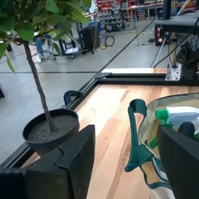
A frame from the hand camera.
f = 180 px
distance camera the green spray bottle seen at (183, 114)

0.238 meters.

What's the camera's distance to point (27, 10)?

0.241 meters.

Tell me if point (135, 46) is nearer to the camera than 9.9 meters. Write 1 for yes and 0 for no.

1

How far from the camera would you say point (168, 162) is?

0.087 meters.

Quick one: point (18, 80) or point (163, 139), which is farther out from the camera?

Point (18, 80).

Depth reading at point (132, 147)?

0.233 meters.

